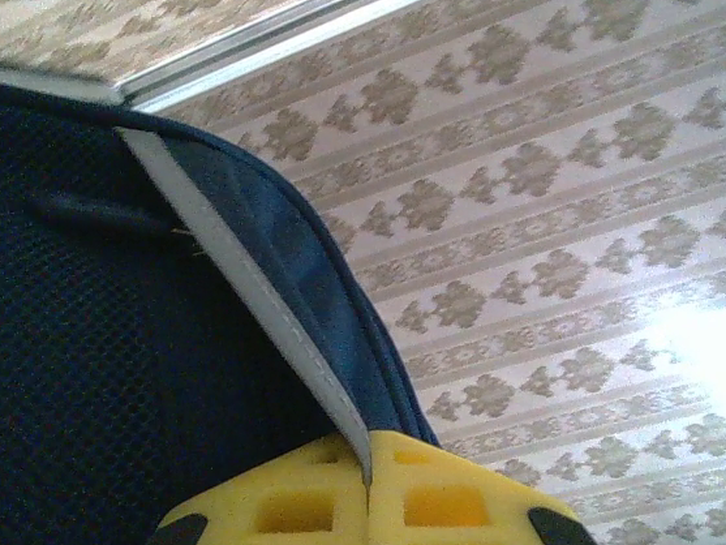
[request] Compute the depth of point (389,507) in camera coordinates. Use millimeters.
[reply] Roughly 65 millimeters.
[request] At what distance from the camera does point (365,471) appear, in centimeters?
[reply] Close to 7.5 centimeters.
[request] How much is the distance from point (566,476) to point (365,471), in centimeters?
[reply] Somewhere around 77.2 centimeters.
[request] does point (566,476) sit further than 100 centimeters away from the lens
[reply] No.
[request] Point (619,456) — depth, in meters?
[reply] 0.719 meters, roughly.
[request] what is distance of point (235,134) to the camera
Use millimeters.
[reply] 657 millimeters or so.
